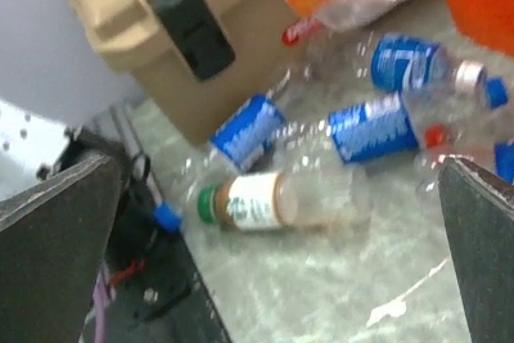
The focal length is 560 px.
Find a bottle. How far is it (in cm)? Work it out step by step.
Pixel: (269, 201)
Edge pixels: (197, 207), (368, 195)
Size in the image = √((368 − 197)² + (207 − 195)²) = 171 px
True size ≈ 17.3 cm
Distance from the camera = focal length × true size / size in the image = 560 × 17.3 / 171 = 56.7 cm
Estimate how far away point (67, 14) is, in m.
0.759
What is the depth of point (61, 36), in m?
0.768
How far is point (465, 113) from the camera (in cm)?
52.3
